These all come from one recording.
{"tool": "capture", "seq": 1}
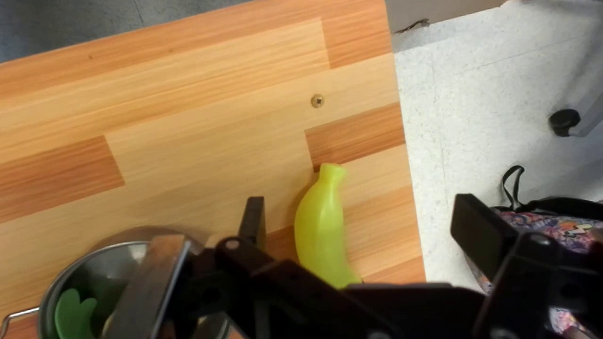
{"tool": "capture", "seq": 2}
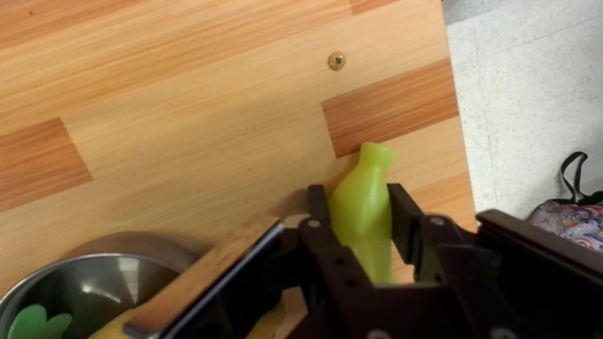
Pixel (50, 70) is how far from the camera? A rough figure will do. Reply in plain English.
About 0.15 metres.
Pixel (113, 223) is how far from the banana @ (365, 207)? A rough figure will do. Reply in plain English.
Estimated: 0.12 metres.
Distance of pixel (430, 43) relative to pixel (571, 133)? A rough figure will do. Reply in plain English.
The distance is about 0.86 metres.
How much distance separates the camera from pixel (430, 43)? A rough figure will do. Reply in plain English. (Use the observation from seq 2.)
Roughly 0.17 metres from the viewpoint.
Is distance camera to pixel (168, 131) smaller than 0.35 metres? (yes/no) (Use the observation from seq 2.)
Yes
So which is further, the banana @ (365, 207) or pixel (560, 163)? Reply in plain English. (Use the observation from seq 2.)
Pixel (560, 163) is further.
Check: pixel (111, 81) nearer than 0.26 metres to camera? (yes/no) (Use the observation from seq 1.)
Yes
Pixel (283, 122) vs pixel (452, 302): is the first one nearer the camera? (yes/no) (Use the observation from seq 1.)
No
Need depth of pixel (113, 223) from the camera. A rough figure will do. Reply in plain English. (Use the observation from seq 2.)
Roughly 0.17 metres.
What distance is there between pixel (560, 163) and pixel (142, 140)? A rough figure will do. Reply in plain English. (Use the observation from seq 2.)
That's roughly 0.96 metres.
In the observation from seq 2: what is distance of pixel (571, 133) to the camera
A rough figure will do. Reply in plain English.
Around 0.81 metres.
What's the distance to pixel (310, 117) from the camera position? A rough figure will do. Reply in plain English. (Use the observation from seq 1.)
Looks like 0.22 metres.
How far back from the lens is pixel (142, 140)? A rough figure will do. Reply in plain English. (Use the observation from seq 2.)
It's about 0.16 metres away.
